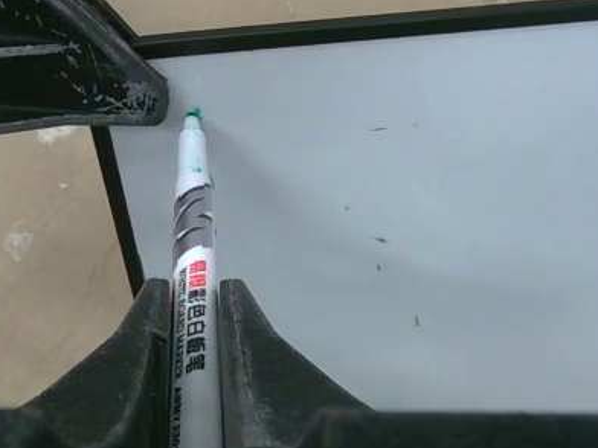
camera to the spot at 267,410 distance pls
Measure in inches. -> 3.0 in.
camera to the spot at 444,285 distance pls
Measure in inches. -> 10.2 in.
camera to the spot at 101,60 distance pls
Measure in inches. -> 6.8 in.
